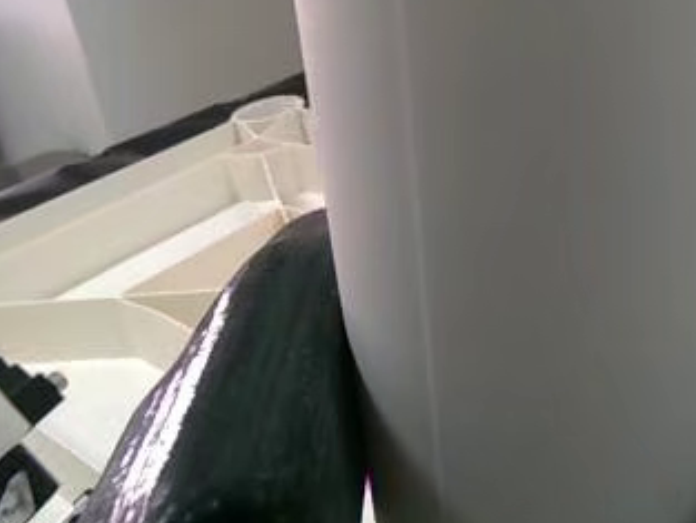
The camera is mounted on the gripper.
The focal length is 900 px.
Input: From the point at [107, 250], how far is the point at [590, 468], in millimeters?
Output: 539 millimeters
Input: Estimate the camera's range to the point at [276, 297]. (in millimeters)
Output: 69 millimeters
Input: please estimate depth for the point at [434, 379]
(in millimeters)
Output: 65 millimeters
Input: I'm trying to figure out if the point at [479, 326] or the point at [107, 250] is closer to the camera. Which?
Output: The point at [479, 326]
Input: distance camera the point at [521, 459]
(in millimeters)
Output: 65 millimeters
